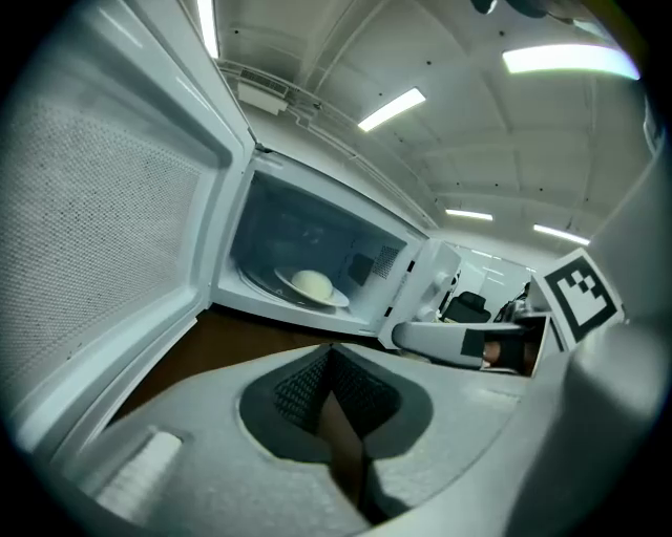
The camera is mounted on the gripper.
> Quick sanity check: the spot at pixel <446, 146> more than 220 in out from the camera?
no
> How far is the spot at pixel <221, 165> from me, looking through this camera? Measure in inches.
The spot at pixel <221, 165> appears at a camera distance of 4.9 in.
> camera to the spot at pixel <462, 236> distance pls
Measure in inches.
From the lens, the spot at pixel <462, 236> is about 151.3 in away.
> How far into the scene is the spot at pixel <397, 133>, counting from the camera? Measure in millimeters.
The estimated depth of the spot at pixel <397, 133> from the camera is 2688 mm.
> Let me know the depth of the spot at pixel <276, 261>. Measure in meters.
From the viewpoint of this photo, the spot at pixel <276, 261> is 0.481 m away.
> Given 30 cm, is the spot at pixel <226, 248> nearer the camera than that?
yes
